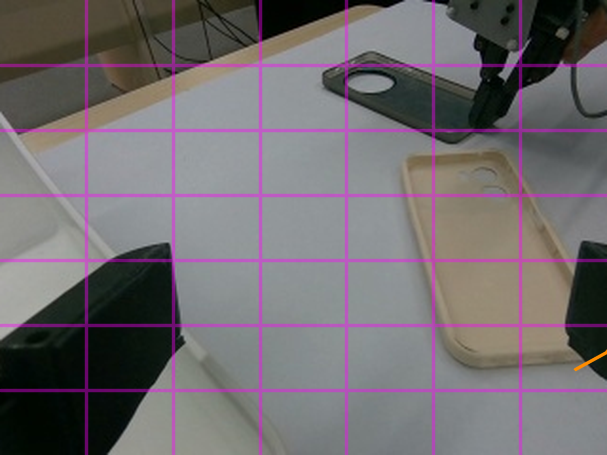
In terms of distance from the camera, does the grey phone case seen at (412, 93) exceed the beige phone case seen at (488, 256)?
yes
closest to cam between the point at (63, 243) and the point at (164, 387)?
the point at (164, 387)
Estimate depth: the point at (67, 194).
32.7 centimeters
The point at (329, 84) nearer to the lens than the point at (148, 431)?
no
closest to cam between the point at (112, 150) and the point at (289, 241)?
the point at (289, 241)
